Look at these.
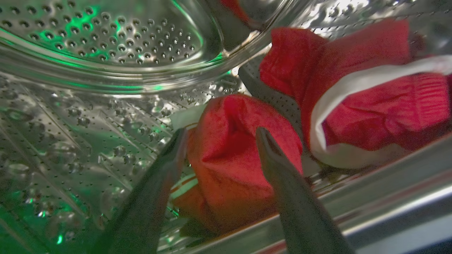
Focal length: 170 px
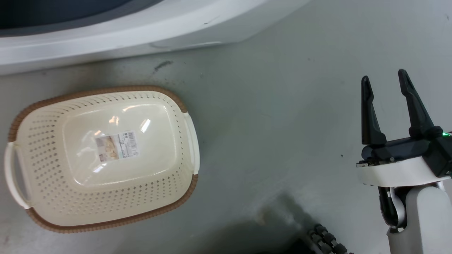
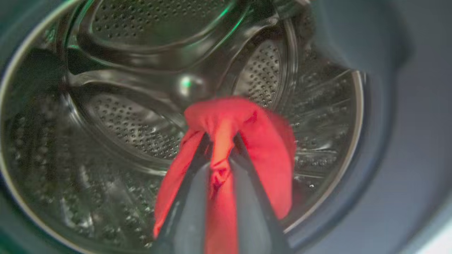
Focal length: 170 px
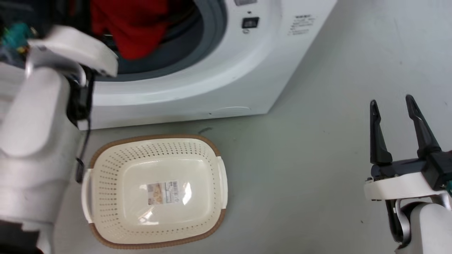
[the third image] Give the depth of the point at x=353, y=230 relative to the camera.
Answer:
roughly 188 mm
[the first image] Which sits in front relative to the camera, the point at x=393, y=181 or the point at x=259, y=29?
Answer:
the point at x=393, y=181
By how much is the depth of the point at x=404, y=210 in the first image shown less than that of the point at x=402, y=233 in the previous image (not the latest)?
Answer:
35 mm
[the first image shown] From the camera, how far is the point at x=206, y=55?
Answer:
roughly 337 mm
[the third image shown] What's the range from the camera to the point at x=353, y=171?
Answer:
roughly 213 mm
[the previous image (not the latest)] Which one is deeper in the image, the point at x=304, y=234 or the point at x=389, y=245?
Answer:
the point at x=304, y=234
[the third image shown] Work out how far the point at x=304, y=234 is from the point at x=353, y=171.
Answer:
roughly 109 mm
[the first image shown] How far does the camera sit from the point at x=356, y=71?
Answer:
roughly 163 mm
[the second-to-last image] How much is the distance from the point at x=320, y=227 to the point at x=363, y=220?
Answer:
roughly 58 mm
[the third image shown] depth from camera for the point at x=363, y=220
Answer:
roughly 182 mm
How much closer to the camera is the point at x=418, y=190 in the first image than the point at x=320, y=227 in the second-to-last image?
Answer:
115 mm
